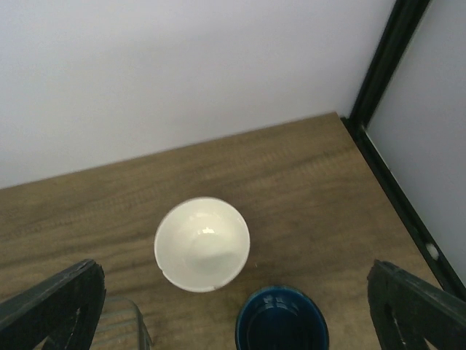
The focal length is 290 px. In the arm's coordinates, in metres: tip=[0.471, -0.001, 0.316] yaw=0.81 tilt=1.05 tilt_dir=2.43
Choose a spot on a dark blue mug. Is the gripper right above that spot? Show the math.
Dark blue mug: pixel (279, 319)
Where the gripper would land: (253, 345)
Gap right in the picture: about 0.032 m
Gap up in the picture: about 0.028 m
Picture right, in the arm's axes = (cos(yaw), sin(yaw)) = (cos(0.81), sin(0.81)) = (0.689, 0.724)
Picture up, in the arm's axes = (-sin(yaw), cos(yaw)) = (-0.724, 0.689)
Move = gap right * picture right + gap up * picture up = 0.032 * (0.689, 0.724) + 0.028 * (-0.724, 0.689) = (0.002, 0.042) m
New position = tip + move = (0.471, -0.001) + (0.002, 0.042) = (0.473, 0.041) m
Length of the move = sqrt(0.002^2 + 0.042^2) = 0.042 m
Lined up (within 0.02 m)? 0.042 >= 0.02, so no
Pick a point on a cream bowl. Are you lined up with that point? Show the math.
Cream bowl: pixel (201, 243)
Where the gripper would land: (253, 345)
Gap right in the picture: about -0.071 m
Gap up in the picture: about 0.123 m
Picture right, in the arm's axes = (cos(yaw), sin(yaw)) = (cos(0.81), sin(0.81)) = (0.689, 0.724)
Picture up, in the arm's axes = (-sin(yaw), cos(yaw)) = (-0.724, 0.689)
Move = gap right * picture right + gap up * picture up = -0.071 * (0.689, 0.724) + 0.123 * (-0.724, 0.689) = (-0.138, 0.033) m
New position = tip + move = (0.471, -0.001) + (-0.138, 0.033) = (0.333, 0.032) m
Length of the move = sqrt((-0.138)^2 + 0.033^2) = 0.142 m
Lined up (within 0.02 m)? 0.142 >= 0.02, so no
